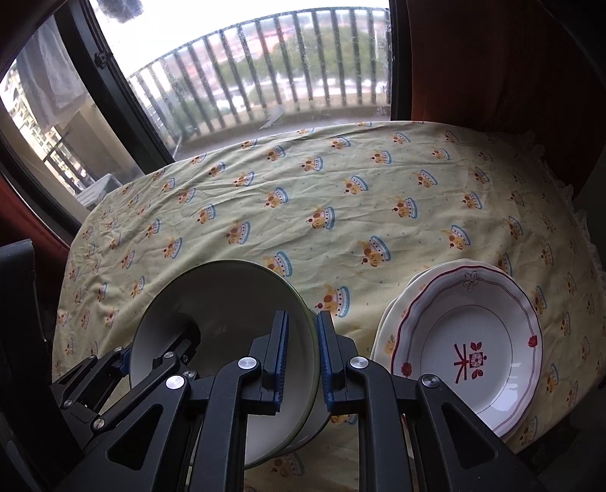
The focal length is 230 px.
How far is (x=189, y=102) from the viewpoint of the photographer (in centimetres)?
50.2

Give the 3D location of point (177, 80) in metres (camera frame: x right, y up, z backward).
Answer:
(-0.339, 0.492, -0.428)

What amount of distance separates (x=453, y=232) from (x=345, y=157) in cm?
21.1

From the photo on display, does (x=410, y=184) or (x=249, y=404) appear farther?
(x=410, y=184)

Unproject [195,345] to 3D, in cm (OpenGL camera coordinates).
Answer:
(-7.4, -6.0, -14.4)

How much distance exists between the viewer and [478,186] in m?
0.286

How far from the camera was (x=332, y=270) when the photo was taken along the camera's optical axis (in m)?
0.267

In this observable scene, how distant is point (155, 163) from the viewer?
23.02 inches

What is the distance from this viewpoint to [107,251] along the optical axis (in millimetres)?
365

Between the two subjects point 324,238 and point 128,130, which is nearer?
point 324,238

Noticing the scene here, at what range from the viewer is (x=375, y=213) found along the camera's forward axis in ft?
0.967

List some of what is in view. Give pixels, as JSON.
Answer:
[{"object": "red curtain", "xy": [492, 57]}]

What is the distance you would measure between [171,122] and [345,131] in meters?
0.537

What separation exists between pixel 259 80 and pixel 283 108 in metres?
0.110

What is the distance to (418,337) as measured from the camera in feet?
0.583

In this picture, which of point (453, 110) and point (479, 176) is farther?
point (453, 110)

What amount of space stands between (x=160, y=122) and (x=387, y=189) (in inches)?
26.86

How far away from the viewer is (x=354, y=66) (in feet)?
1.426
